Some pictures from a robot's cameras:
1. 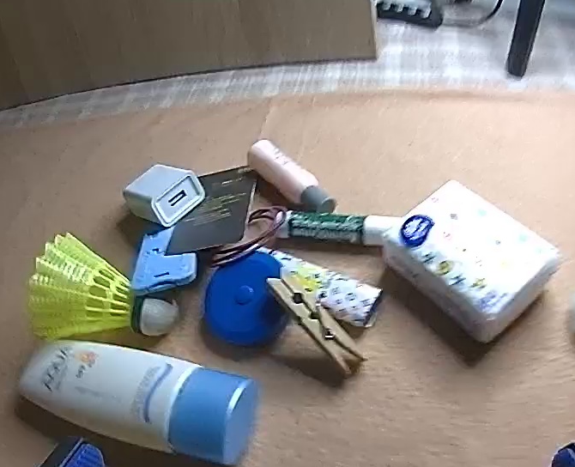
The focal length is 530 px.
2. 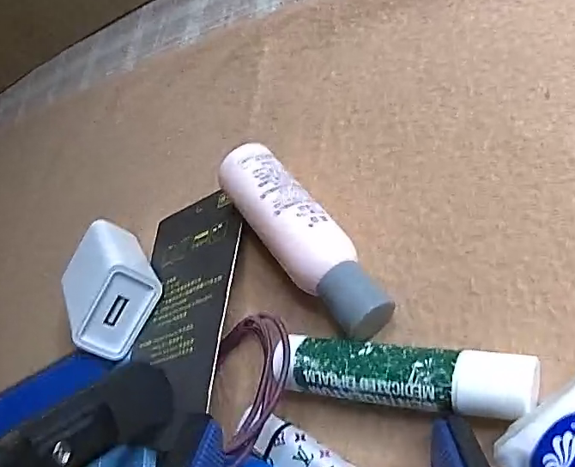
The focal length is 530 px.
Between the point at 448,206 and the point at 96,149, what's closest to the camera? The point at 448,206
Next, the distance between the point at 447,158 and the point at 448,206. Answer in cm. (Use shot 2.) Approx. 1.5 centimetres
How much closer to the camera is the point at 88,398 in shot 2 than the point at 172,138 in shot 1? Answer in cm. 28.2 centimetres
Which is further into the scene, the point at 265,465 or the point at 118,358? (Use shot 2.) The point at 118,358
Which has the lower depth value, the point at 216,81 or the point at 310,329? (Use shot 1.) The point at 310,329
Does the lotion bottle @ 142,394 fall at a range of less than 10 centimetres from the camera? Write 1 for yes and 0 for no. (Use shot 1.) 0
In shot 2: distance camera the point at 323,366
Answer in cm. Approx. 13.4 centimetres
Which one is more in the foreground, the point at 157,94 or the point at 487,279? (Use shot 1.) The point at 487,279
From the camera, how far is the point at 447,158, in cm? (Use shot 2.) Approx. 14.7 centimetres
